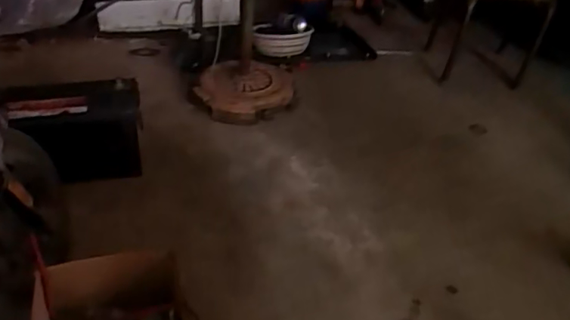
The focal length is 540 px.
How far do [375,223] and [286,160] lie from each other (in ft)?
1.111

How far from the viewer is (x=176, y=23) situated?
2.152m

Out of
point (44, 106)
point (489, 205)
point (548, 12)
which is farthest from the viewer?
point (548, 12)

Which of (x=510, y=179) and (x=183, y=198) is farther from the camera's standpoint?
(x=510, y=179)

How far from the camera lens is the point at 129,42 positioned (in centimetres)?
203.7

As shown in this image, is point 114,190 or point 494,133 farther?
point 494,133

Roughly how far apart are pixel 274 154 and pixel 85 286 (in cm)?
71.7

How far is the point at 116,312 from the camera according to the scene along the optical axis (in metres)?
1.048

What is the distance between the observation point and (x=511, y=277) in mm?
1240

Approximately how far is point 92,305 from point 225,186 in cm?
49.9

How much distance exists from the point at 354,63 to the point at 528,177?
82.3 cm

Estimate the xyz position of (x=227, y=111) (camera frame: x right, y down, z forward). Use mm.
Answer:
(-180, -152, 1673)

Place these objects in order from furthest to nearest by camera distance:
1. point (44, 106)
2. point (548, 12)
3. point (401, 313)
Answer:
point (548, 12), point (44, 106), point (401, 313)

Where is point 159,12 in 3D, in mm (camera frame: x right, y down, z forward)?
(-496, -582, 2115)

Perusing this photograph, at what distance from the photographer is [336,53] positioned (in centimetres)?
209.2

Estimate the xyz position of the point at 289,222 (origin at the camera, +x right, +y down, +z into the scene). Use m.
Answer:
(0.010, 0.154, 1.323)

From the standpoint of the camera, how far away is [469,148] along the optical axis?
67.21 inches

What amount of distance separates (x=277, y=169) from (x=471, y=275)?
1.896ft

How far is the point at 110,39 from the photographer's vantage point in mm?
2052

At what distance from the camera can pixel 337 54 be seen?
210.8 cm

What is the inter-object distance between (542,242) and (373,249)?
47.6cm

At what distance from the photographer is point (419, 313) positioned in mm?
1149
